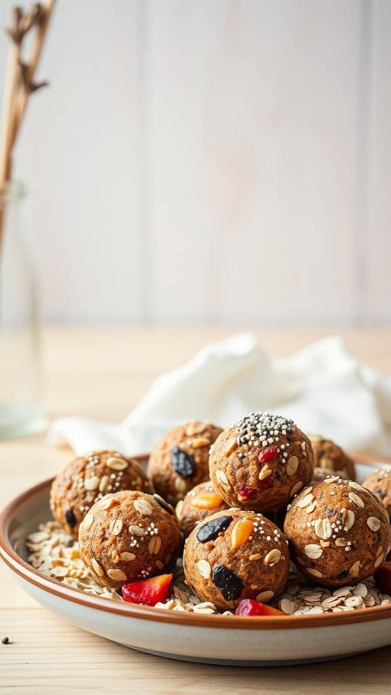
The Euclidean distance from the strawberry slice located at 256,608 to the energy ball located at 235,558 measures 20 mm.
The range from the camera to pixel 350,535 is 484 mm.
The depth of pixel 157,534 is 500 mm.
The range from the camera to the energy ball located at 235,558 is 478 mm.
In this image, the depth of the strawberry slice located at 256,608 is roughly 467 mm.
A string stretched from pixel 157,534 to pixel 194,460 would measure 73 mm.
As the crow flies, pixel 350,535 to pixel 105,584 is 98 mm.
